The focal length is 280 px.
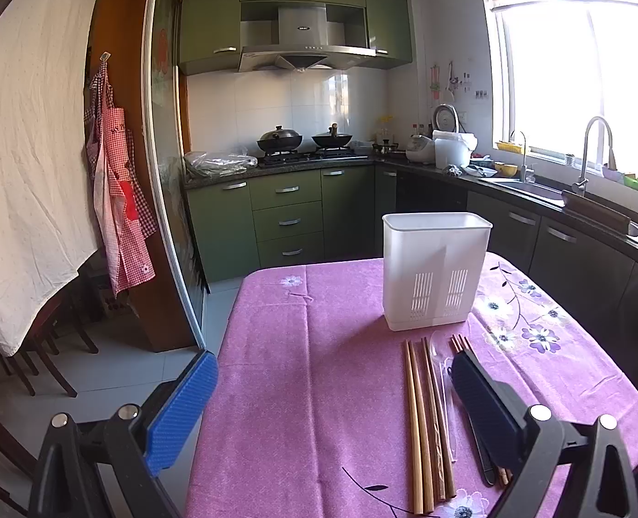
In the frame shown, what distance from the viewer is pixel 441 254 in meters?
0.34

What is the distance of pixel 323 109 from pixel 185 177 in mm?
1270

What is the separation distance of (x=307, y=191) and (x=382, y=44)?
4.430 ft

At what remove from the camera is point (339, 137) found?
6.275 feet

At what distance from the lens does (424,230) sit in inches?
12.53

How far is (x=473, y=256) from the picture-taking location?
0.34m

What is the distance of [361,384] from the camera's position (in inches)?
12.22

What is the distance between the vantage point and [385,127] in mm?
2303

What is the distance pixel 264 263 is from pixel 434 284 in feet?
5.59

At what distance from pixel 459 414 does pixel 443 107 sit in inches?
73.71

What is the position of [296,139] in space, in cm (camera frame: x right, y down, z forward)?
(-16.6, -84.2, 186.3)

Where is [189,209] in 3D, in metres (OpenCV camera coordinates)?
(-0.823, -0.323, 1.649)

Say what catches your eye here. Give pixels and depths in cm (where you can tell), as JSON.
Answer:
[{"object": "purple flowered tablecloth", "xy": [318, 386], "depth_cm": 31.3}, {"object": "white plastic utensil holder", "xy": [436, 272], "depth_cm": 34.7}, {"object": "clear plastic spoon", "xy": [435, 355]}]

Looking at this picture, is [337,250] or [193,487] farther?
[337,250]

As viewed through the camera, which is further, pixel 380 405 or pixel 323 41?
pixel 323 41

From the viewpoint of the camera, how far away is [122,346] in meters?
1.40

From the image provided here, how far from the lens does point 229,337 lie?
405 mm

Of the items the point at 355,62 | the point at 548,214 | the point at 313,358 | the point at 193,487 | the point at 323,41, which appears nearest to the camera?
the point at 193,487
